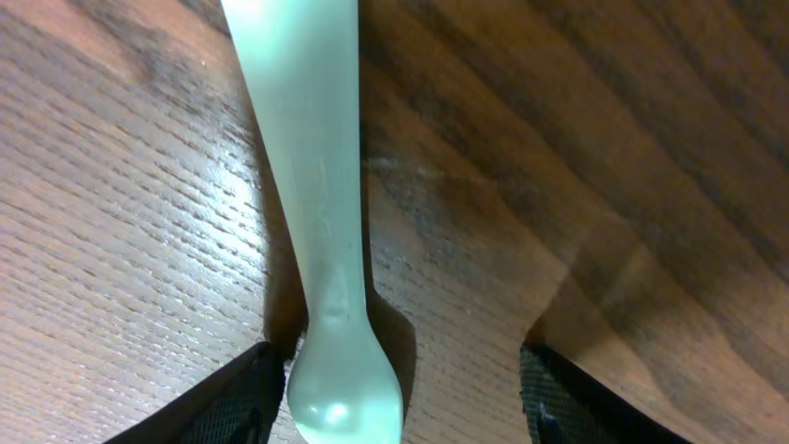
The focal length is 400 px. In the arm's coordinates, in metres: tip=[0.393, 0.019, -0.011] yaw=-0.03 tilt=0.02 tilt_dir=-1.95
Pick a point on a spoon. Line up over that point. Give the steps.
Spoon: pixel (294, 35)
Where the gripper would land: (393, 364)
Offset right in the image ≈ -0.015 m
Offset up in the image ≈ 0.071 m
Image right, in the arm's axes = (cos(yaw), sin(yaw)) = (cos(-0.03), sin(-0.03)) = (1.000, -0.030)
Image up, in the arm's axes = (-sin(yaw), cos(yaw)) = (0.030, 1.000)
Move = offset right × image right + offset up × image up = -0.015 × (1.000, -0.030) + 0.071 × (0.030, 1.000) = (-0.013, 0.071) m
Target = tip + move = (0.393, 0.019) + (-0.013, 0.071) = (0.380, 0.090) m
Length of the move = √((-0.013)² + 0.071²) = 0.072 m
Lined up already (within 0.02 m)? 0.072 ≥ 0.02, so no
